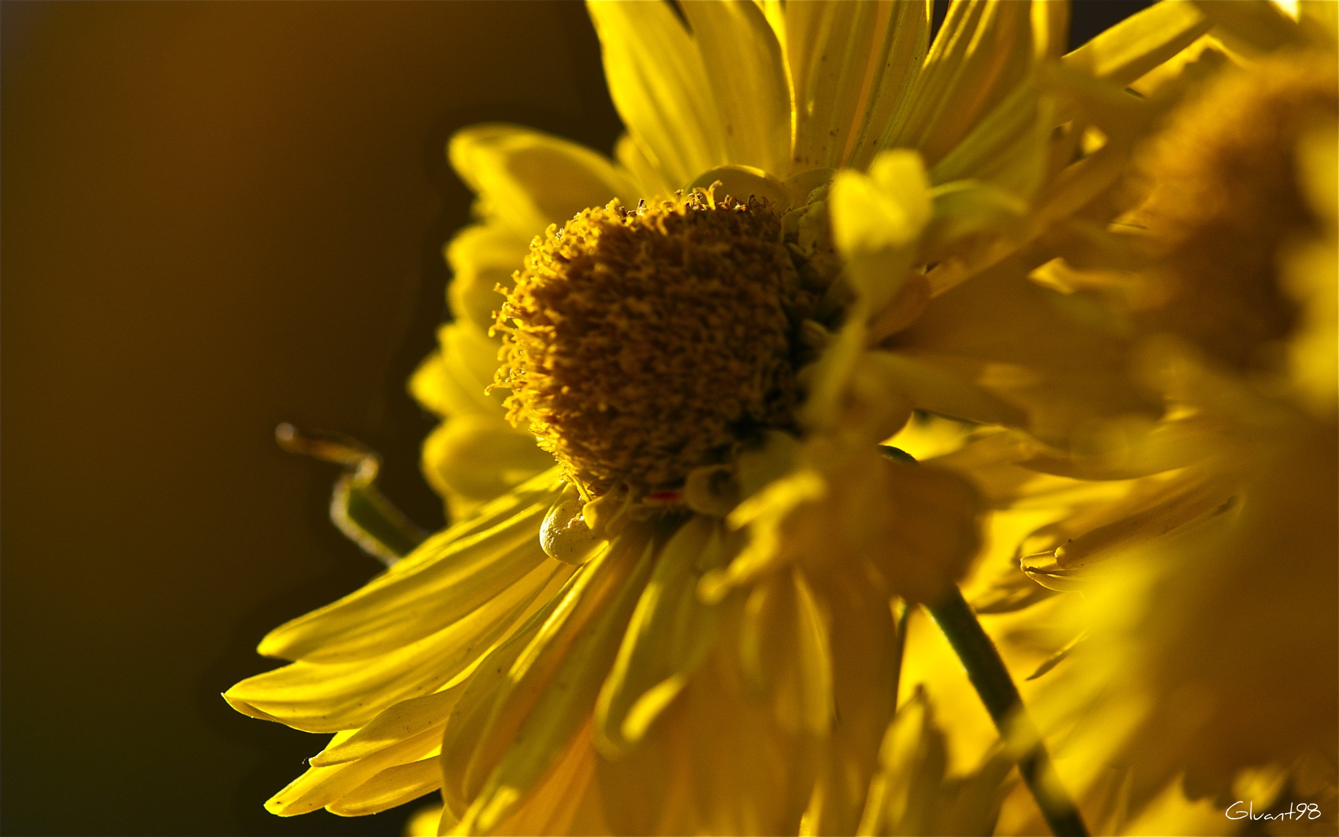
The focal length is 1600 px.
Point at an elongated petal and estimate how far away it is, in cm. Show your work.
Pixel: (382, 673)
Endpoints: (242, 713), (564, 570)
Size in pixels = √((564 − 242)² + (713 − 570)²) = 352 px
Physical size ≈ 2.0 cm
Distance = focal length × physical size / size in pixels = 1600 × 2.0 / 352 = 9.1 cm
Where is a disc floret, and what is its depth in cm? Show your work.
Pixel: (653, 339)
Endpoints: (519, 425), (789, 248)
Size in pixels = √((789 − 519)² + (425 − 248)²) = 323 px
Physical size ≈ 1.8 cm
Distance = focal length × physical size / size in pixels = 1600 × 1.8 / 323 = 8.9 cm
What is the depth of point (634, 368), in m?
0.09
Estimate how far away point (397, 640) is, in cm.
9.4
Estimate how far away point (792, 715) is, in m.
0.07
